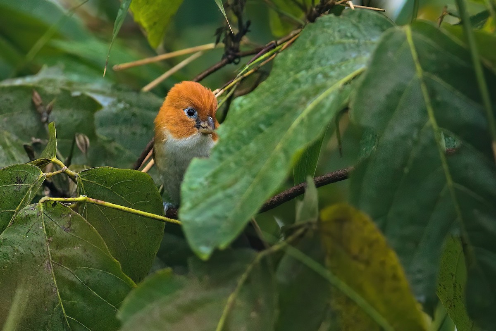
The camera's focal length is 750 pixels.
**Question:** Quick check: width of the twig at (292, 191) (metres)?
**Answer:** Around 0.006 m

**Question:** What distance is the twig at (292, 191) from the camera at (metres)?
**Answer:** Around 0.452 m

**Question:** distance from the green stem at (111, 206) to the twig at (292, 191) (metres)?
**Answer:** Around 0.108 m

**Question:** So how far away from us is the green stem at (111, 206) in this picture (metres)?
**Answer:** Around 0.433 m

